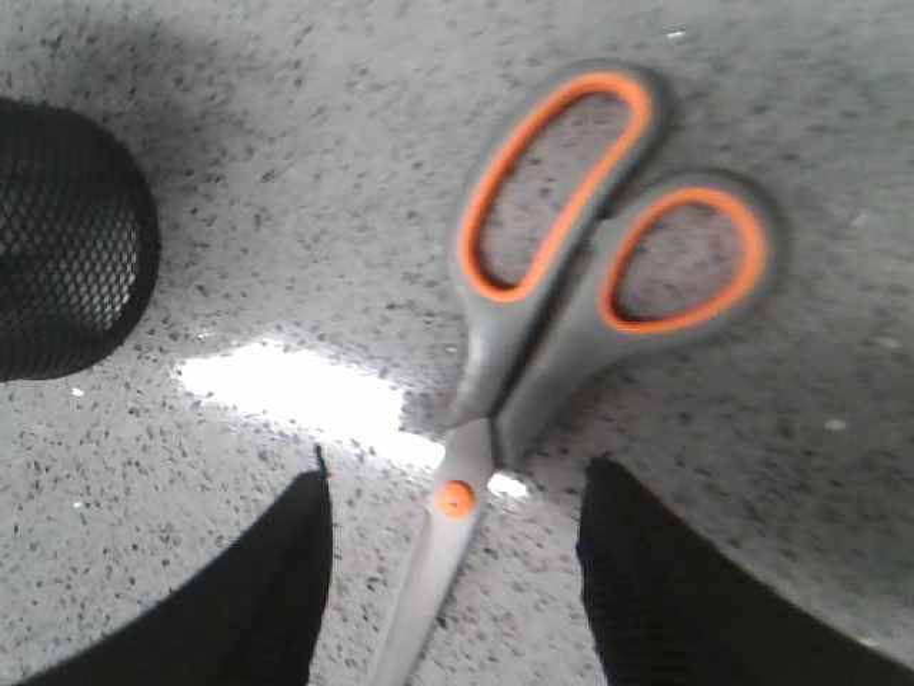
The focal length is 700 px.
Check whether the scissors sits less than 20 centimeters away from the jaw tips. Answer yes or no. -> yes
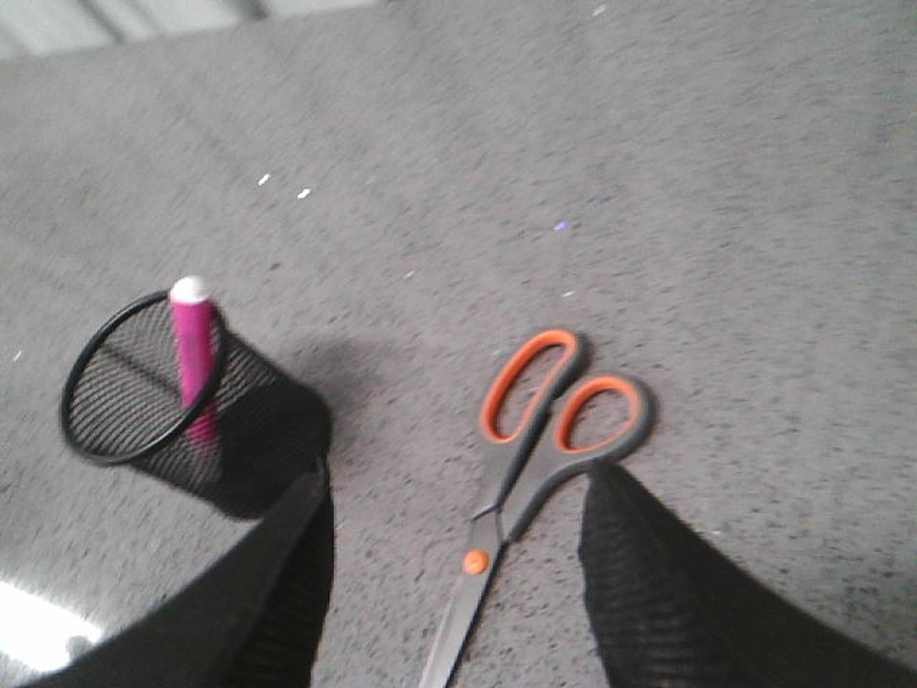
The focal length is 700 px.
Check whether the scissors sits less than 29 centimeters away from the jaw tips. Answer yes or no. -> yes
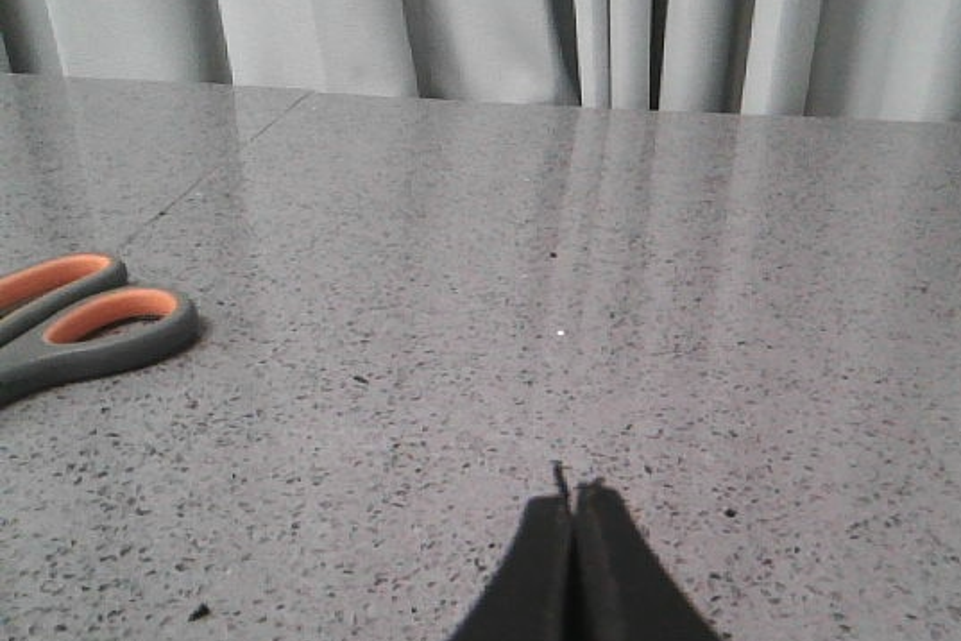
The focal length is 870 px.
Check whether the scissors at (65, 303) sits less than 20 centimeters away from the jaw tips. Answer yes or no. -> no
